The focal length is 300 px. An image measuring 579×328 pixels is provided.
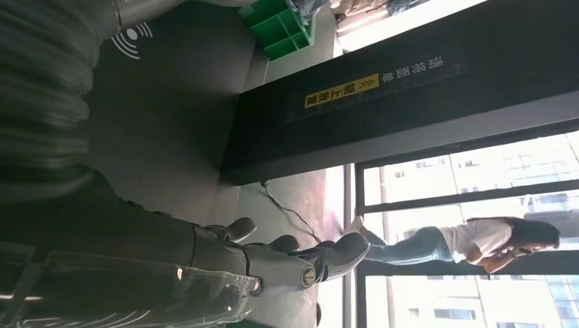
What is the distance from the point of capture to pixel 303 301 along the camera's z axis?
1.910ft

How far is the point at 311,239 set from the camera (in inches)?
25.36

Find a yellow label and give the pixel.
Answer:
[341,91]
